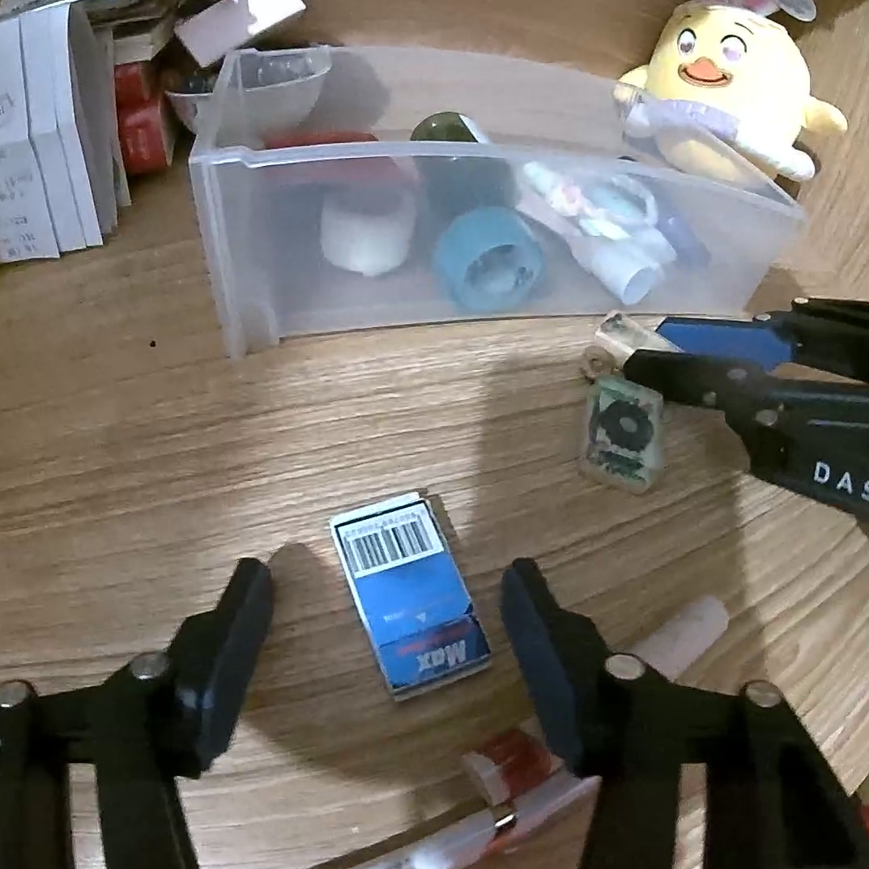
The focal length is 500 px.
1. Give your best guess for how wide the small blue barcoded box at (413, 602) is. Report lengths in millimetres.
27 millimetres
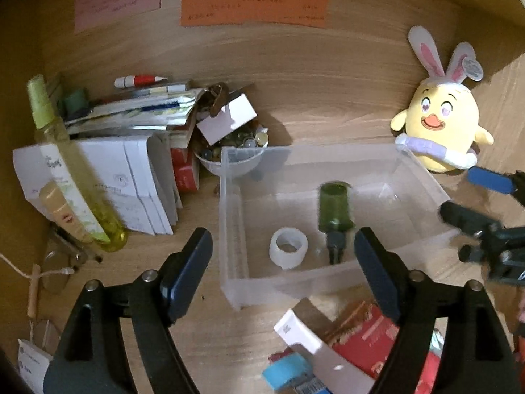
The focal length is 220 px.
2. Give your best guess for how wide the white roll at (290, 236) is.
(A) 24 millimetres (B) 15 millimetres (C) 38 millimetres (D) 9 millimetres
C
